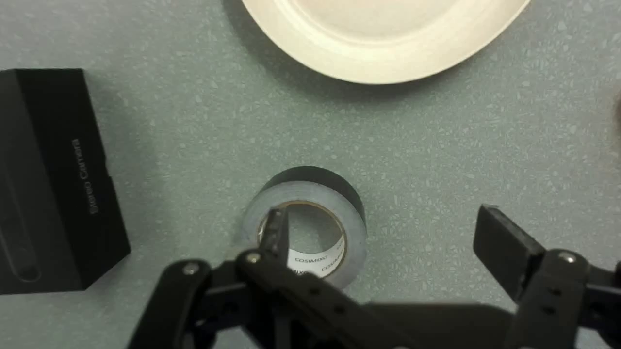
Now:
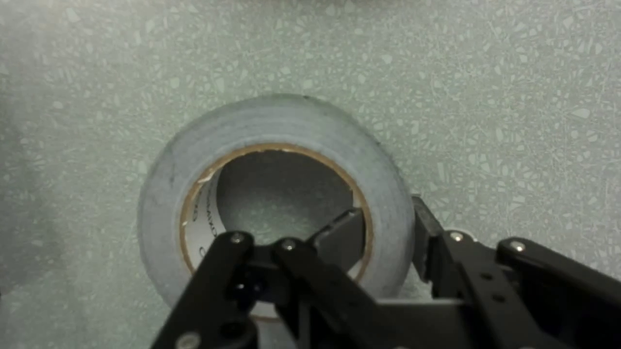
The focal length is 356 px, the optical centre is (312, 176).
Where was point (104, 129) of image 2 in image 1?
[208, 161]
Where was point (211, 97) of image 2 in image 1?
[272, 149]
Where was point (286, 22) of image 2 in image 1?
[318, 115]
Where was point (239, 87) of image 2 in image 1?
[288, 146]
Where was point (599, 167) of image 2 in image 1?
[478, 204]
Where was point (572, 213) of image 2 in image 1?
[464, 227]
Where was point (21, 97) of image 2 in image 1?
[161, 139]
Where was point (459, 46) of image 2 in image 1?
[409, 136]
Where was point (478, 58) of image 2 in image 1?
[418, 143]
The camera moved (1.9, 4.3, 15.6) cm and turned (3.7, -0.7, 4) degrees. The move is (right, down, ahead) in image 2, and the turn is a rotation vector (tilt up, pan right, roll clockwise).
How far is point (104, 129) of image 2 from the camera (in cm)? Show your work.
In image 1: (208, 161)
Lens distortion: small
With the camera's turn undone = (208, 161) rotated by (-3.7, 0.7, -4) degrees = (213, 191)
Disparity in x = 213 - 104 = 109 px
Pixels from centre = 213 - 312 = -99 px
Depth = (focal length * move right - pixels from centre * move ahead) / disparity = (356 * 1.9 - (-99) * 15.6) / 109 = (676.4 - (-1544.4)) / 109 = 2220.8 / 109 = 20.4 cm
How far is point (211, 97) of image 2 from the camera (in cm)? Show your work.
In image 1: (272, 149)
Lens distortion: small
With the camera's turn undone = (272, 149) rotated by (-3.7, 0.7, -4) degrees = (276, 175)
Disparity in y = 175 - 97 = 78 px
Pixels from centre = 175 - 176 = -1 px
Depth = (focal length * move down - pixels from centre * move ahead) / disparity = (356 * 4.3 - (-1) * 15.6) / 78 = (1530.8 - (-15.6)) / 78 = 1546.4 / 78 = 19.8 cm
